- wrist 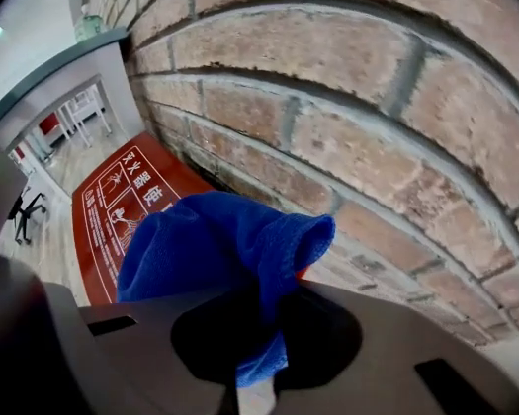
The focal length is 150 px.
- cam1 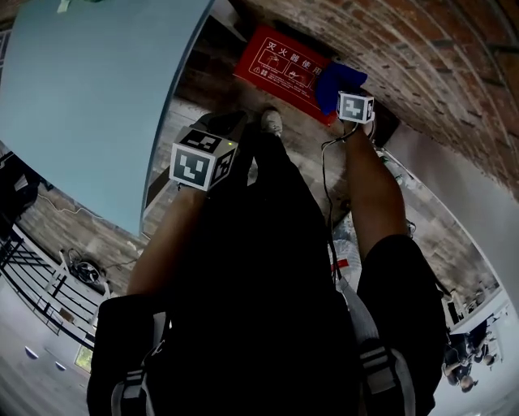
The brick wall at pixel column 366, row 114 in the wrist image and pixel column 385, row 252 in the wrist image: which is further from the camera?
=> I'd go with pixel column 385, row 252 in the wrist image.
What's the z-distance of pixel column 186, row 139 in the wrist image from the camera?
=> About 25.1 centimetres.
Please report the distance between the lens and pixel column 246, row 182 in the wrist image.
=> Depth: 21.3 centimetres.
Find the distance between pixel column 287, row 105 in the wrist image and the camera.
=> 10.0 centimetres, roughly.
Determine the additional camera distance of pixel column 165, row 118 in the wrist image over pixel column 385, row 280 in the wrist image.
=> I'd say 10.3 centimetres.
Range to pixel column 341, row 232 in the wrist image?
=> Roughly 15.4 centimetres from the viewpoint.
